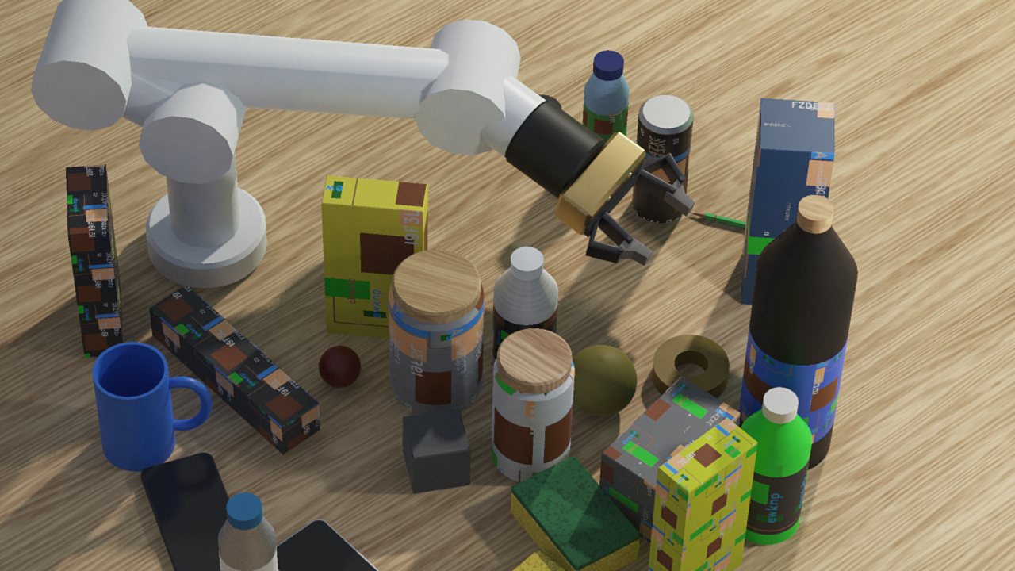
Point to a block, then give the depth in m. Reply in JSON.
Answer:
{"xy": [436, 450], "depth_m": 2.623}

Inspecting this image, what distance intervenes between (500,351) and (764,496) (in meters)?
0.265

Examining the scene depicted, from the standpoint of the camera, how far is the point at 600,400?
267.8 cm

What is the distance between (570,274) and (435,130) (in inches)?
7.82

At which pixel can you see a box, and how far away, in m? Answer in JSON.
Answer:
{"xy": [704, 503], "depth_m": 2.475}

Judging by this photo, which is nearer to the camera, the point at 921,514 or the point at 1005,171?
the point at 921,514

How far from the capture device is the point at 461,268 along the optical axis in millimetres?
2644

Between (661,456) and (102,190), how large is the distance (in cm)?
56.5

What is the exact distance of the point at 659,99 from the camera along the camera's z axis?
2.811 metres

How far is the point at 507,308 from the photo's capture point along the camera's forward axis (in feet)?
8.773

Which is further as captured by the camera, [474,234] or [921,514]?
[474,234]

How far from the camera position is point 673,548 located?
2511 mm

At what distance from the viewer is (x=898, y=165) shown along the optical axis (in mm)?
2945

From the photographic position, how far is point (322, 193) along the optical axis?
9.529 feet

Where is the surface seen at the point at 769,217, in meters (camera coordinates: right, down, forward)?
(0.245, -0.063, 2.723)

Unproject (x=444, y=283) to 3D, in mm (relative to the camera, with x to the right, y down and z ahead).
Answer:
(-57, -2, 2631)

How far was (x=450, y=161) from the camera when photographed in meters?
2.937

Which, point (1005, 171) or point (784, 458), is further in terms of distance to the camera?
point (1005, 171)

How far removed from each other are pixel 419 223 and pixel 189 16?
0.539 m
